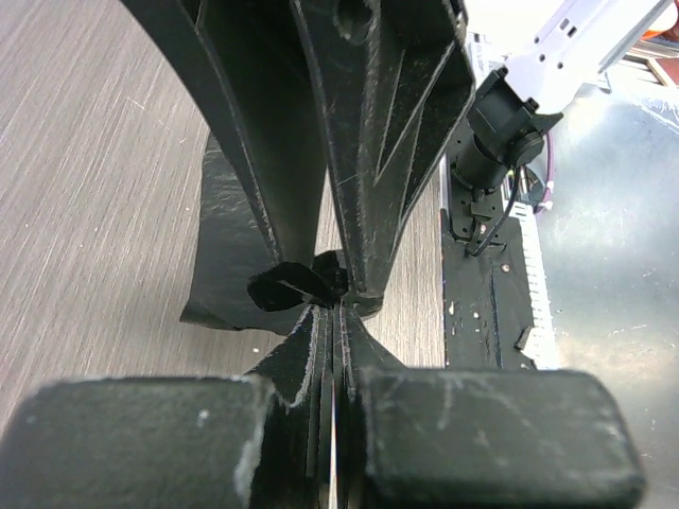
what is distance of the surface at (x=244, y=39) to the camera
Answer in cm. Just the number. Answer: 12.0
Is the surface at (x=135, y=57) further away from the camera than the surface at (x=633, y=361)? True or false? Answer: true
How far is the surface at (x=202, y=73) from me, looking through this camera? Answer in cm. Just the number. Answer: 11.6
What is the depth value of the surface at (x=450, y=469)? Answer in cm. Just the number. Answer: 3.0
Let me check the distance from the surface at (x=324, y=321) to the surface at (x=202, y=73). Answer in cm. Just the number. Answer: 7.8
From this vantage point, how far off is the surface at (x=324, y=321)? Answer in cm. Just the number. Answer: 11.8
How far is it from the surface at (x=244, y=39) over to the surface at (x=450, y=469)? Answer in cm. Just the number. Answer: 12.4
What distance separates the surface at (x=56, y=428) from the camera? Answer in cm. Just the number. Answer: 3.1
